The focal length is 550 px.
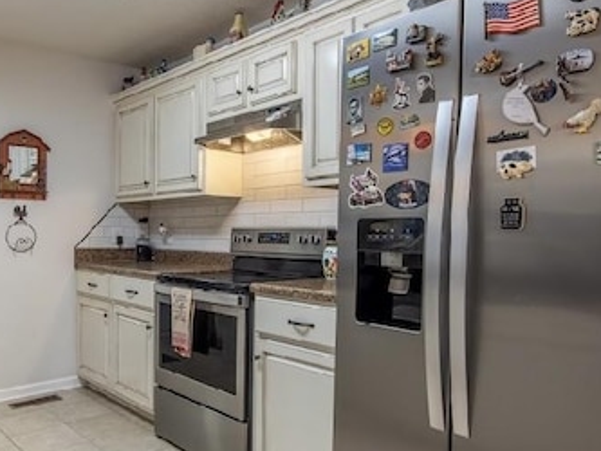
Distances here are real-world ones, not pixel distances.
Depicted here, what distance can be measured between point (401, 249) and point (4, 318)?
2880 millimetres

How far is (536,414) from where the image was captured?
56.1 inches

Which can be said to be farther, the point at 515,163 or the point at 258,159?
the point at 258,159

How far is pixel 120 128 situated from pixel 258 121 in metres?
1.60

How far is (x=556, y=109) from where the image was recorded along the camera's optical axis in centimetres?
142

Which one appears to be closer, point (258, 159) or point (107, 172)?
point (258, 159)

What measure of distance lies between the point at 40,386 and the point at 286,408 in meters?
2.16

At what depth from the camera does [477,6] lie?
1564 millimetres

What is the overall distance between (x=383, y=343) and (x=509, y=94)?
30.3 inches

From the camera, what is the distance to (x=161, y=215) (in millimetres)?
4073

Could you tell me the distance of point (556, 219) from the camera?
1404 millimetres

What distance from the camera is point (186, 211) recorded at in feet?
12.6

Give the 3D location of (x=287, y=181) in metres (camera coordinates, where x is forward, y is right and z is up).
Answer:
(3.18, -0.09, 0.25)

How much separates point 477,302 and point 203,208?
2.48 meters

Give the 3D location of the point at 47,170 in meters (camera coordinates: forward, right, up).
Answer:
(3.60, -1.76, 0.39)

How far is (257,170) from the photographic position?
335 cm

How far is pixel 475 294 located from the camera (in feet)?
4.97

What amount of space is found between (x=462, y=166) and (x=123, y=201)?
2983 mm

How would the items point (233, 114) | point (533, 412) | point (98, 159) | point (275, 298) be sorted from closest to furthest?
point (533, 412) < point (275, 298) < point (233, 114) < point (98, 159)

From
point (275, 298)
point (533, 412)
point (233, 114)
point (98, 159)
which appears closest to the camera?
point (533, 412)

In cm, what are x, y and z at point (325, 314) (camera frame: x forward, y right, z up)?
(214, 8, -34)

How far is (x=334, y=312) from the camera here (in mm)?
2103

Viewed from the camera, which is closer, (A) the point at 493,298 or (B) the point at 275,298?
(A) the point at 493,298
